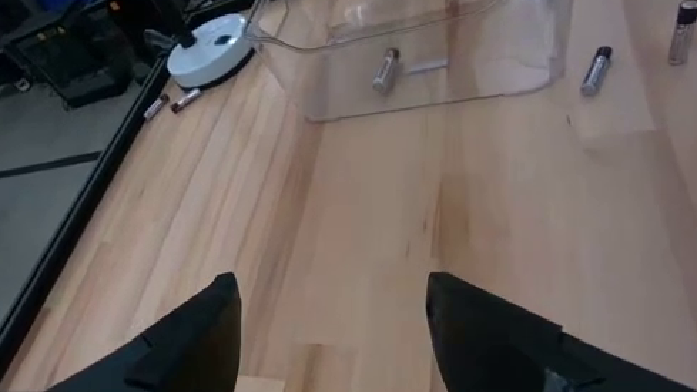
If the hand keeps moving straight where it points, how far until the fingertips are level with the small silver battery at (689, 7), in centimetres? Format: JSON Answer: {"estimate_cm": 22.3}
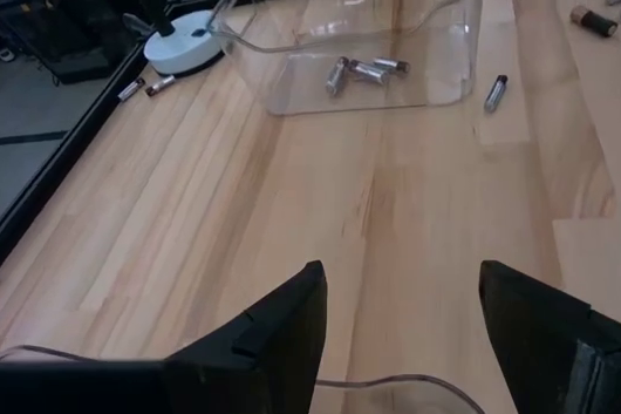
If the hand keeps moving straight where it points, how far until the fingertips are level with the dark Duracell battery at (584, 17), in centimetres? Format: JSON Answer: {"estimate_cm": 33.7}
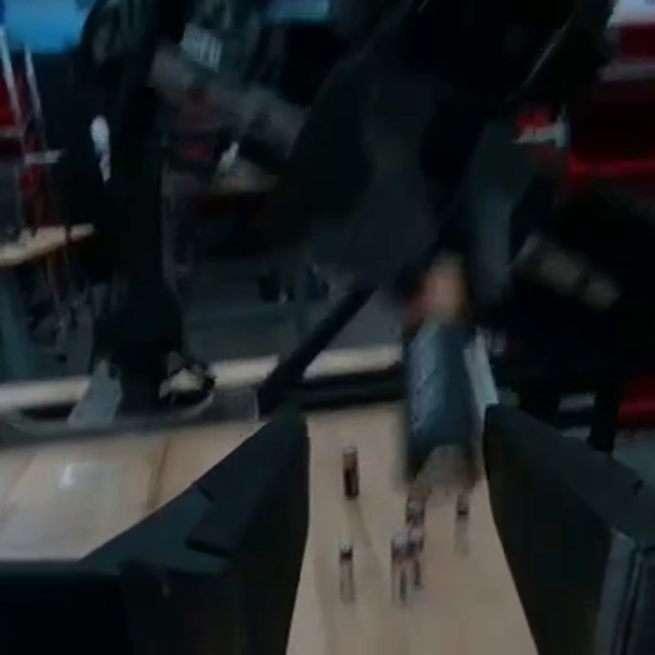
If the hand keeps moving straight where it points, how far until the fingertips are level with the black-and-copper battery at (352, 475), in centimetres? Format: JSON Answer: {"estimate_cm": 35.9}
